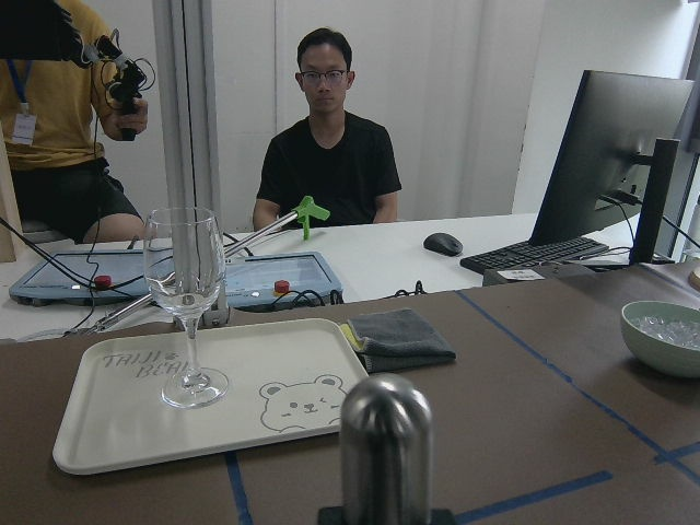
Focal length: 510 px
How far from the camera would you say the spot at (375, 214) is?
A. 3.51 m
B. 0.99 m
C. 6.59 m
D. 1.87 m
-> D. 1.87 m
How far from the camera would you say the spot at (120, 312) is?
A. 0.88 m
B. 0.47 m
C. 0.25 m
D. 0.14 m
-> A. 0.88 m
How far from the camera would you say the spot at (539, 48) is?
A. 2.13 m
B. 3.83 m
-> A. 2.13 m
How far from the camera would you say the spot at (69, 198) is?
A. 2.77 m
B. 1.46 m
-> B. 1.46 m
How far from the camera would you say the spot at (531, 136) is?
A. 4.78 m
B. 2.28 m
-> B. 2.28 m
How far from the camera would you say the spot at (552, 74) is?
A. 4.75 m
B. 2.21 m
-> B. 2.21 m
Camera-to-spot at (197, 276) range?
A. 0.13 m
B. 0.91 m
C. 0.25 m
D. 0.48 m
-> D. 0.48 m
